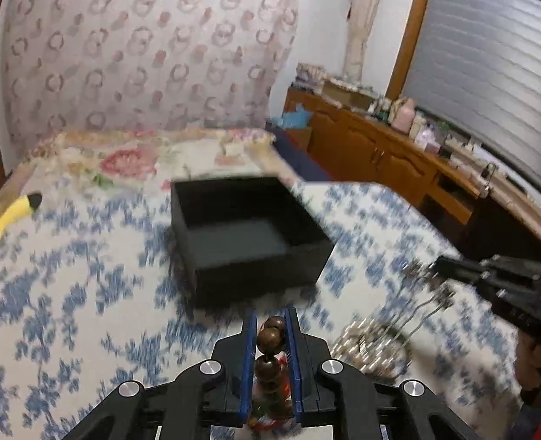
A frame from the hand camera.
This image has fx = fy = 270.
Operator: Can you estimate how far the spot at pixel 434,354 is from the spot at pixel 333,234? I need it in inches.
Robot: The distance is about 7.9 in.
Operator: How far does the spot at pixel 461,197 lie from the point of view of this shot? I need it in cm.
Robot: The spot at pixel 461,197 sits about 113.9 cm away.
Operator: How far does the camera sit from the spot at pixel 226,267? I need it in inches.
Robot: It's about 7.6 in away.
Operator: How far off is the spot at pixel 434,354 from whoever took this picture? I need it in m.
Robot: It's 0.217 m away.
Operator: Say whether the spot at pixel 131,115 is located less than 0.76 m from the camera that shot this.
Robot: No.
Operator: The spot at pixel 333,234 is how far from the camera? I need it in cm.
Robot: It's 35.0 cm away.
